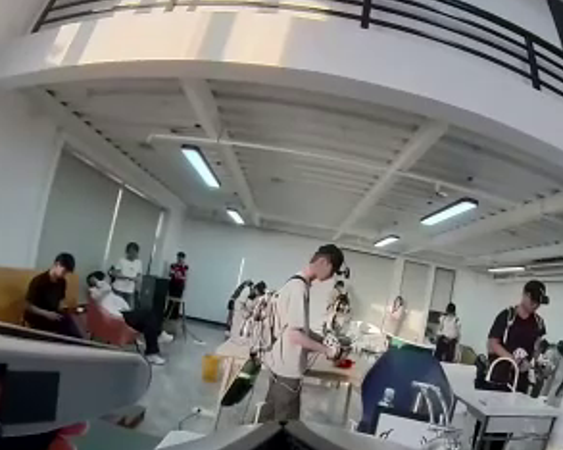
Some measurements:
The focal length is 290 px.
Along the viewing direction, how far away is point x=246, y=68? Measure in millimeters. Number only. 1781
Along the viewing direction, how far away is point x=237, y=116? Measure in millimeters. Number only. 2820
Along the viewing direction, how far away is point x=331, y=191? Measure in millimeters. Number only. 4326
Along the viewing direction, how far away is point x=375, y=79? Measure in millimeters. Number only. 1681
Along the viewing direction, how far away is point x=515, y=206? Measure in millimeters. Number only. 3036
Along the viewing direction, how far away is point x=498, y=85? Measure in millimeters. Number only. 1645
